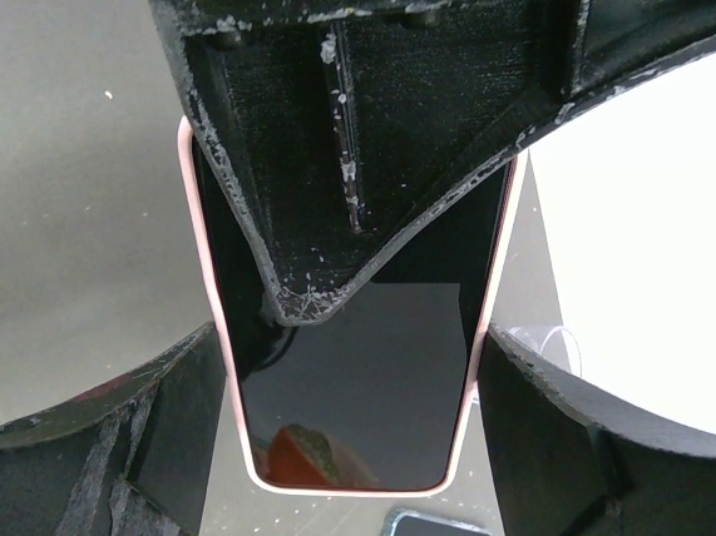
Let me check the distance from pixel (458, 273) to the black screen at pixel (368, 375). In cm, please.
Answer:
4
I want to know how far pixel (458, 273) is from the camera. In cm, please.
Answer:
12
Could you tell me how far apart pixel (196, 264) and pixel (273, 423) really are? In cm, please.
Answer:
15
